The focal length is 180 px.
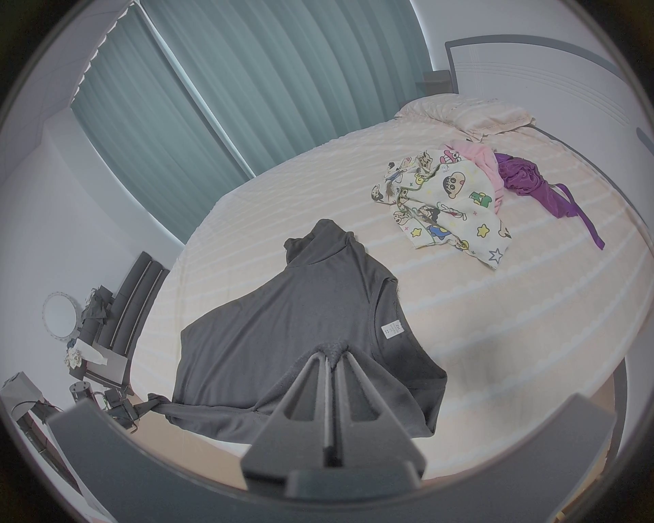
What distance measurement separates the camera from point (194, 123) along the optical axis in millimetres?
1041

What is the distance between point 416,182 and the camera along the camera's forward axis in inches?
12.17

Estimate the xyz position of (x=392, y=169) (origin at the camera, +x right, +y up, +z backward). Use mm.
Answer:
(186, 258, -443)

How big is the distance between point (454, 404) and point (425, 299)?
160 mm

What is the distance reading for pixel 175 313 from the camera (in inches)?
21.03

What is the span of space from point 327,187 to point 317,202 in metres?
0.087

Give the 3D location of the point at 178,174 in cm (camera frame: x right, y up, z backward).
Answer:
(-152.6, 89.6, -136.7)

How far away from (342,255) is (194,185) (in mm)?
1970

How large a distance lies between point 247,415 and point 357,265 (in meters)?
0.340

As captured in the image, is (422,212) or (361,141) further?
(361,141)

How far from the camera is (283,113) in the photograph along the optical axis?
1.117 metres

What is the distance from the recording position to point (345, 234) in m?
0.384

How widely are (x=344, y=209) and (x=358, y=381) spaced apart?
468 millimetres

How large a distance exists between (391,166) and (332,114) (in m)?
1.113

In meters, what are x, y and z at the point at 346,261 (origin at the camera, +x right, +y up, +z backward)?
(0.040, 0.001, -0.359)

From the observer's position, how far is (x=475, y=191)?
258mm

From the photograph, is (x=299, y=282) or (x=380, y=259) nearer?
(x=380, y=259)

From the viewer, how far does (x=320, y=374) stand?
0.225ft

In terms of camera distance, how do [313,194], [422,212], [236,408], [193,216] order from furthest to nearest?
[193,216] → [313,194] → [422,212] → [236,408]

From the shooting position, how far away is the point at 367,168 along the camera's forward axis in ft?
1.932

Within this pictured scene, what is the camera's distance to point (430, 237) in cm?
29.9

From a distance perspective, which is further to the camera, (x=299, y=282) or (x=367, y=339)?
(x=299, y=282)

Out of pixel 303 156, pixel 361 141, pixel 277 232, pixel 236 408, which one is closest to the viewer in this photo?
pixel 236 408
